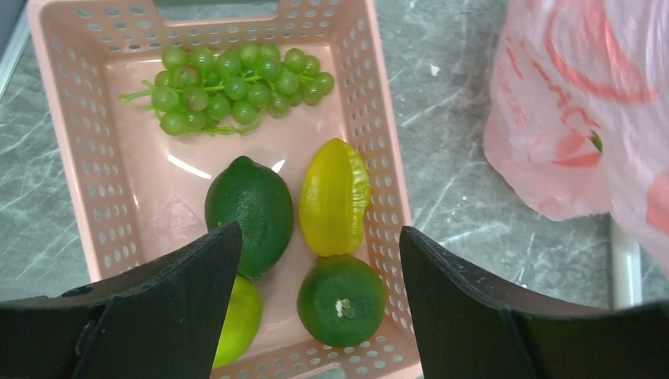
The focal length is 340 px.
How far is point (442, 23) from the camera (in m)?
0.349
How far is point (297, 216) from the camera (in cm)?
30.3
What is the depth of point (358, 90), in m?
0.280
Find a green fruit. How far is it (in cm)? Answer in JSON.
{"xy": [249, 200], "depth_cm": 24.0}
